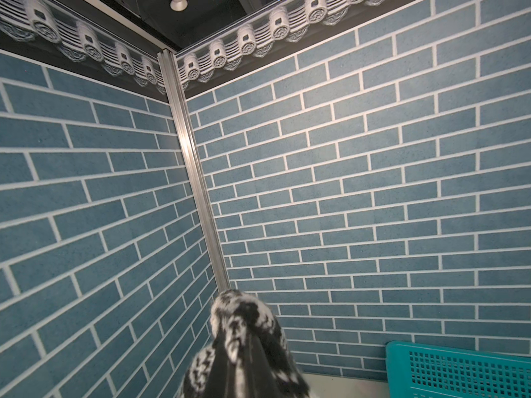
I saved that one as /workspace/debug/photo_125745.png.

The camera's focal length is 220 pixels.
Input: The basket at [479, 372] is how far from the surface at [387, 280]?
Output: ~0.264 meters.
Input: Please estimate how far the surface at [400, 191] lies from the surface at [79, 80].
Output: ~0.674 meters.
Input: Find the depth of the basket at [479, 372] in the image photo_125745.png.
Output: ~0.559 meters.
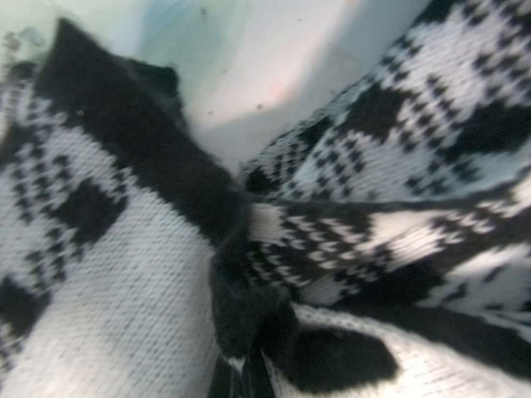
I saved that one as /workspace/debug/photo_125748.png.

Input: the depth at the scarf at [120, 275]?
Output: ~0.075 meters.
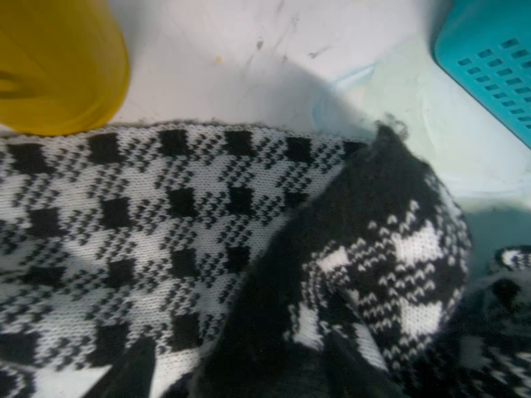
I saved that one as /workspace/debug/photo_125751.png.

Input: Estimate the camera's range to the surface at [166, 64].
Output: ~0.147 meters.
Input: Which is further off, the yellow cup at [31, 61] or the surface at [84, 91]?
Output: The surface at [84, 91].
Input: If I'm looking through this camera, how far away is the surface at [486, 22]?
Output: ~0.172 meters.
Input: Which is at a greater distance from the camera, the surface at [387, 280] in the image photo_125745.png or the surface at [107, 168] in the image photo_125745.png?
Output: The surface at [387, 280] in the image photo_125745.png.
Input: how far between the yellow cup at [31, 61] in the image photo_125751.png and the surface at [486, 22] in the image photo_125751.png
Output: ~0.255 meters.
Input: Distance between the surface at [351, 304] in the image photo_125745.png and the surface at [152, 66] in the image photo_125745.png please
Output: ~0.781 meters.
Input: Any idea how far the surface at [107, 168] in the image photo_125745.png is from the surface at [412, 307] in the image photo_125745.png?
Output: ~0.754 meters.
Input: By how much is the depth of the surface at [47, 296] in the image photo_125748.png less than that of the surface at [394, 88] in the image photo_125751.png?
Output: 0.126 meters.
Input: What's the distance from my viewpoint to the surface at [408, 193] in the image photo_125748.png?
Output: ~0.095 meters.
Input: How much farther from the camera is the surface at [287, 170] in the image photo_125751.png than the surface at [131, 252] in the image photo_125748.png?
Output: 0.089 meters.
